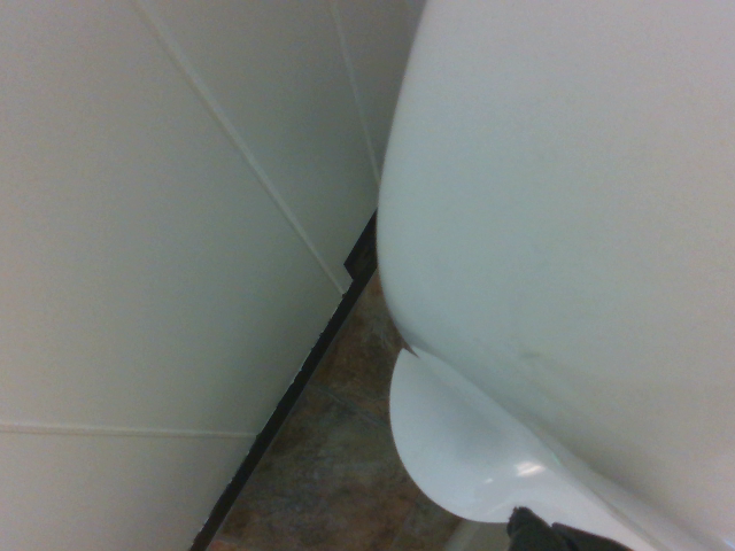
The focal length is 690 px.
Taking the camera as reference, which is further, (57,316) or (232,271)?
(232,271)

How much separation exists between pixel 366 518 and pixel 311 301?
1.013ft

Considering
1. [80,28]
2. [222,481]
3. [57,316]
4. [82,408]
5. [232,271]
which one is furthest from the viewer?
[222,481]

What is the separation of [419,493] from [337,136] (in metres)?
0.474

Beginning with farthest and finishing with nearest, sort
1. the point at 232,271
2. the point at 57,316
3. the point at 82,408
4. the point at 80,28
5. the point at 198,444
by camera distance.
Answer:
the point at 198,444
the point at 232,271
the point at 82,408
the point at 57,316
the point at 80,28

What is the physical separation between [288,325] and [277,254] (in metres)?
0.128

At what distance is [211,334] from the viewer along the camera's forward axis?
476 mm

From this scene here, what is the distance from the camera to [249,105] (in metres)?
0.366

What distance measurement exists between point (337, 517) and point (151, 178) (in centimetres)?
58.8

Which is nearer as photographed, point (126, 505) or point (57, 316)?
point (57, 316)

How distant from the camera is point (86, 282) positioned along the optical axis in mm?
317

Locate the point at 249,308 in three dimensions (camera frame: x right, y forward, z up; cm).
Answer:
(-8.8, 51.4, -2.9)

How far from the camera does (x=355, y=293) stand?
0.762m

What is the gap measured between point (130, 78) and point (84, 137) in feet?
0.096

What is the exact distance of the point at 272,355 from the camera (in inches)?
24.56

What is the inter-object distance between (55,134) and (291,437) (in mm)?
603

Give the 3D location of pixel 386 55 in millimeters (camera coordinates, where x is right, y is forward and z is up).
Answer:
(12, 500, 153)

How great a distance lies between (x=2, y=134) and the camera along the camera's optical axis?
23.4 cm

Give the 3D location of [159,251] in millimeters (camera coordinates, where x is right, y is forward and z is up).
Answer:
(-108, 360, 9)

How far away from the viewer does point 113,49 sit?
10.24 inches

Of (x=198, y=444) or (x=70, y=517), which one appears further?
(x=198, y=444)

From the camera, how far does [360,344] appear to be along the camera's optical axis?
0.808m

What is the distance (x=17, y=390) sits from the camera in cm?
31.3
